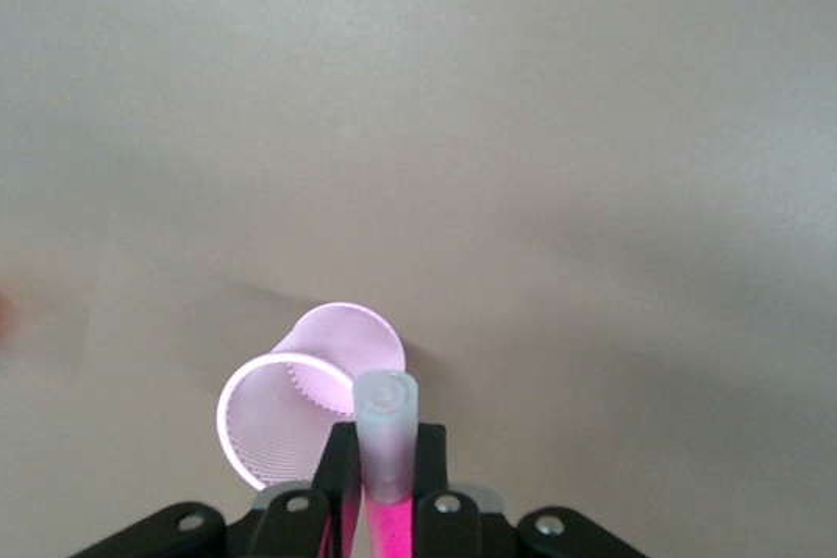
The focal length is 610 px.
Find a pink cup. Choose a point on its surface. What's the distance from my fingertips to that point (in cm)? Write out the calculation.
Where the fingertips would meet: at (386, 485), depth ≈ 16.4 cm
Pink cup: at (283, 402), depth ≈ 39.3 cm
Forward = object depth − fingertip depth = 39.3 − 16.4 = 22.9 cm
Right of the fingertips ≈ -8.1 cm
Down from the fingertips ≈ 3.2 cm
Straight-line distance = √(forward² + right² + down²) = √(22.9² + (-8.1)² + 3.2²) = 24.5 cm
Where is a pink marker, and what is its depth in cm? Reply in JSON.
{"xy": [386, 414], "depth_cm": 14.5}
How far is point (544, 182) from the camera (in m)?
0.367
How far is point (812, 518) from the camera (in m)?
0.392
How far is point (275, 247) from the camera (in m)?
0.403
